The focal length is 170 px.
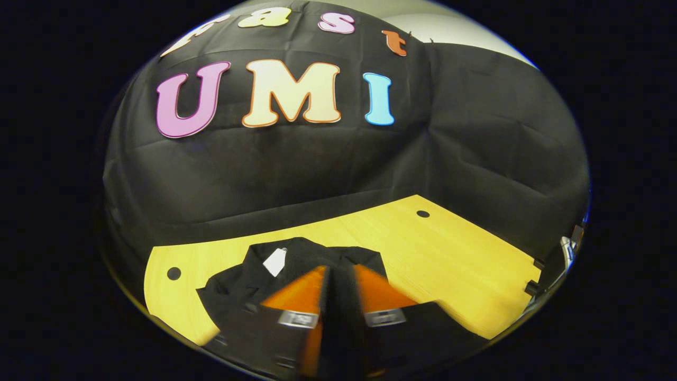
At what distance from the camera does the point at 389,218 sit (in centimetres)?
53.8

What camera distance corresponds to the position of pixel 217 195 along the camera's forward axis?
458 mm

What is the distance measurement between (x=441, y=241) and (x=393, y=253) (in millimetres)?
172

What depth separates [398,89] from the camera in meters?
0.581

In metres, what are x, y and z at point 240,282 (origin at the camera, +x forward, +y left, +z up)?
(0.248, 0.197, -0.206)

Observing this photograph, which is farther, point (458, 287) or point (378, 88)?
point (378, 88)

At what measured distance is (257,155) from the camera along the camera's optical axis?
0.484 m

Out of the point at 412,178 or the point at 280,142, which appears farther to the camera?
the point at 412,178

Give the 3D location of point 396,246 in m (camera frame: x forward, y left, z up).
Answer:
(0.400, -0.152, -0.161)

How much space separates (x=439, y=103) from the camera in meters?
0.654

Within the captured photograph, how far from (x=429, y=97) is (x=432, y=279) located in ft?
3.133

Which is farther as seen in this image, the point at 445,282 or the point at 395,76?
the point at 395,76

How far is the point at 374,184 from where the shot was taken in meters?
0.782

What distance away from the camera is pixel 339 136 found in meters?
0.594

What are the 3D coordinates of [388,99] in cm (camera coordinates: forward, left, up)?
(58.2, -21.1, 44.4)

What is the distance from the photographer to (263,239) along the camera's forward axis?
405 millimetres

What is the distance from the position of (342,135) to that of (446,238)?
0.540 meters

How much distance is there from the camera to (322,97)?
1.624 ft

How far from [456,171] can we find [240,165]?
0.973 meters

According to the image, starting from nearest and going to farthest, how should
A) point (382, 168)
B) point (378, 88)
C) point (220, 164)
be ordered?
point (220, 164) → point (378, 88) → point (382, 168)

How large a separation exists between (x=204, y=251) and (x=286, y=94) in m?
0.578

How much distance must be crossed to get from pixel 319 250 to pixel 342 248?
0.058 meters

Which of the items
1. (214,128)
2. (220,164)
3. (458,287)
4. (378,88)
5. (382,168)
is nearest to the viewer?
(458,287)
